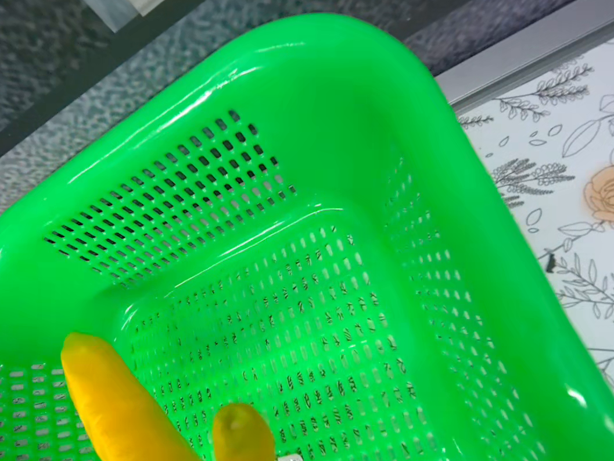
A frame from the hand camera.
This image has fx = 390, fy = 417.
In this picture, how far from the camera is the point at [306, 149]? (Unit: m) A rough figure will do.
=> 0.20 metres.
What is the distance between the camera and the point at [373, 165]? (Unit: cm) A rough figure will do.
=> 18 centimetres.
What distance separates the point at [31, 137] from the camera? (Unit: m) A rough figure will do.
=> 0.20 metres.
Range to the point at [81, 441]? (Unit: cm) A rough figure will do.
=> 21 centimetres.
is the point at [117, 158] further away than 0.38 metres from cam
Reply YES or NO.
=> NO.
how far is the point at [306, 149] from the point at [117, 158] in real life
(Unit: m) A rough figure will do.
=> 0.09 metres.
